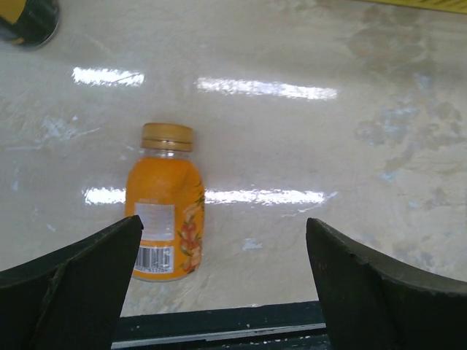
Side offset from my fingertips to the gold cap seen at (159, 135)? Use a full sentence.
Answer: Lining my fingers up with the gold cap seen at (159, 135) takes a sideways move of 5.0 cm to the left.
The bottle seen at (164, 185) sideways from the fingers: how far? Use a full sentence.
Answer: The arm's lateral step to align the jaws with the bottle seen at (164, 185) is 4.4 cm to the left.
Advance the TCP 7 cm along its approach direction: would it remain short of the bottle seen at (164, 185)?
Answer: no
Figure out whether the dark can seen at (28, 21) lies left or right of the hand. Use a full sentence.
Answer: For alignment with the dark can seen at (28, 21), the direction of travel is left.
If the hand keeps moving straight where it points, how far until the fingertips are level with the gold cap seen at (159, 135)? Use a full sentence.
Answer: The remaining forward travel before the fingers are even with the gold cap seen at (159, 135) is 8.3 cm.
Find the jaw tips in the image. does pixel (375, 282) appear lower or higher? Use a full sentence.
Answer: Pixel (375, 282) is lower in the image.
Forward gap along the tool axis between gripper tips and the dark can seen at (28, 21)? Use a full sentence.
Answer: Looking down the gripper's axis, the fingertips are behind the dark can seen at (28, 21) by 11.6 cm.
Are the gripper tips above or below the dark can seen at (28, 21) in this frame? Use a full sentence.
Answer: In the frame, the gripper tips are below the dark can seen at (28, 21).
